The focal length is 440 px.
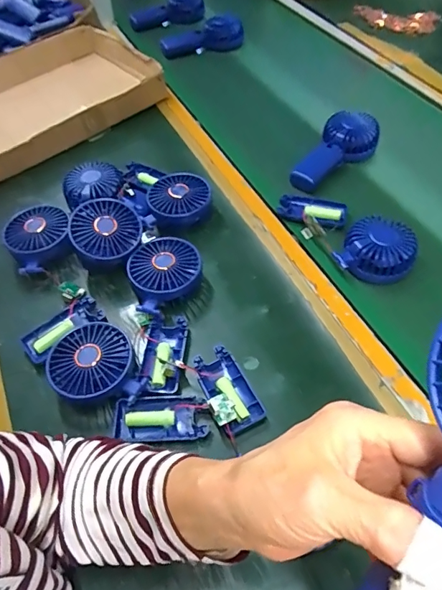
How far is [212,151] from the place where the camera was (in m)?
0.68

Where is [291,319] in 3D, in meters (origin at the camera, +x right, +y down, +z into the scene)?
(0.082, 0.028, 0.506)

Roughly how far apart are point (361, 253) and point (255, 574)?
352mm

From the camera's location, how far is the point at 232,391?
45.4 centimetres

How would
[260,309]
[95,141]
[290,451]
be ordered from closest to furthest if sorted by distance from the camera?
[290,451]
[260,309]
[95,141]

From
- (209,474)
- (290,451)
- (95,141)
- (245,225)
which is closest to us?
(290,451)

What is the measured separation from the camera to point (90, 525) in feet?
0.97

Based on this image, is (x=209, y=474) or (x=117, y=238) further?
(x=117, y=238)

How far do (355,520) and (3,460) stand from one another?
0.22 metres

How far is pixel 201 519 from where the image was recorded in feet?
0.74

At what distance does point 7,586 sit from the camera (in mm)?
235

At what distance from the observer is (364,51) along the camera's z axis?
92.9cm

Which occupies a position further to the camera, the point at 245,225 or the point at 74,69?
the point at 74,69

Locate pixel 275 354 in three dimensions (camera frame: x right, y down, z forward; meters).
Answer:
(0.060, 0.066, 0.480)

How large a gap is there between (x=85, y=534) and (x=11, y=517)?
0.205ft

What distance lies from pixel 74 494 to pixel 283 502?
18.8 centimetres

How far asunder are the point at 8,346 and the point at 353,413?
17.40 inches

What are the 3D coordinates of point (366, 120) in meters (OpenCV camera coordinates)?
(0.229, -0.276, 0.691)

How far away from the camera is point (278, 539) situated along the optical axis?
7.25 inches

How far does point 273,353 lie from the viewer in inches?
18.95

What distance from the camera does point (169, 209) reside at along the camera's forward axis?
59.2cm

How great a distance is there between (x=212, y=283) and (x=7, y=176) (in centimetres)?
39.8

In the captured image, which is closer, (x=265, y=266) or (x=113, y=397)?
(x=113, y=397)
